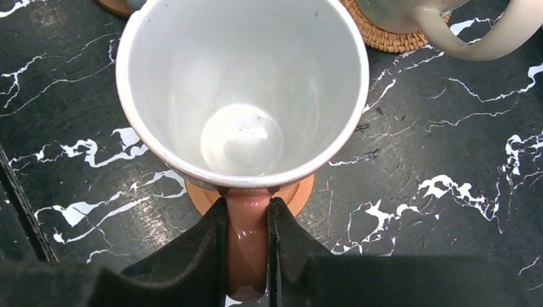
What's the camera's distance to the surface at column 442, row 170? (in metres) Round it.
0.27
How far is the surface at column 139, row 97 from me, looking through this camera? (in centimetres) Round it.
11
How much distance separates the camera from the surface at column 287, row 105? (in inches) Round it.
6
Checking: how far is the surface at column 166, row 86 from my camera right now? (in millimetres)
133
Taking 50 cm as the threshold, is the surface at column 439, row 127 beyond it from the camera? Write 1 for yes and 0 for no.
0
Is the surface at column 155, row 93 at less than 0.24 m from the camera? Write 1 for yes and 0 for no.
1
